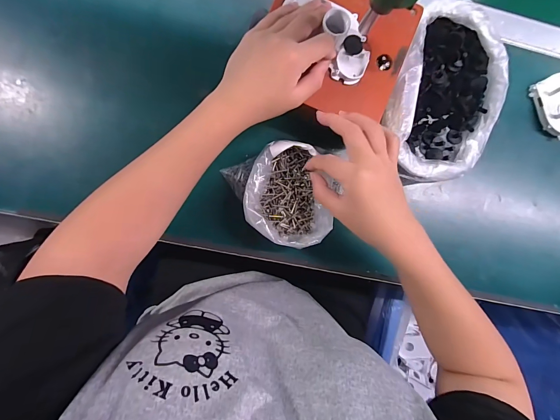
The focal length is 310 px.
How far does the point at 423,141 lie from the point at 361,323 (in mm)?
355

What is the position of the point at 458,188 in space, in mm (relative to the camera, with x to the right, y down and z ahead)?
(241, -29, 411)

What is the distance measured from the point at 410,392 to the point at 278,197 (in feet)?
0.748

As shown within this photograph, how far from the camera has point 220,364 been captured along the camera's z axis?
257mm

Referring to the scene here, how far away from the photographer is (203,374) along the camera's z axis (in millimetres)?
245

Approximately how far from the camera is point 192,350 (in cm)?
25.7

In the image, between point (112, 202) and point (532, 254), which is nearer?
point (112, 202)

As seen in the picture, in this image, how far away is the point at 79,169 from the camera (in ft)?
1.210

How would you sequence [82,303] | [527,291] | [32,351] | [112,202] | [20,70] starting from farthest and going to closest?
1. [527,291]
2. [20,70]
3. [112,202]
4. [82,303]
5. [32,351]

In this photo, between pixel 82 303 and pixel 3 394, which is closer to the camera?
pixel 3 394

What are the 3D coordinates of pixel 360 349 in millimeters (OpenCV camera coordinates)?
(79, 137, 301)

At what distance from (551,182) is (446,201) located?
0.529ft

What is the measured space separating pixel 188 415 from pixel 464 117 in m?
0.439

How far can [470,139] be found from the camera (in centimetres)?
40.0

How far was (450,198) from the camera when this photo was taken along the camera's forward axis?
0.410 metres

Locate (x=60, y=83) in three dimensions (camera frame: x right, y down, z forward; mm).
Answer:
(-256, -148, 366)

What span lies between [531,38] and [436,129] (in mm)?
185

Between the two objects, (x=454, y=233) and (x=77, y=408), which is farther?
(x=454, y=233)

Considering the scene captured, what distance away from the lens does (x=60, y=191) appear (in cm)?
36.5

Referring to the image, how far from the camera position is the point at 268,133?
1.272ft

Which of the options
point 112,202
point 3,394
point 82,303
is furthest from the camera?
point 112,202

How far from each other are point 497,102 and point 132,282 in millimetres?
599

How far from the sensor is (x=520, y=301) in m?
0.409
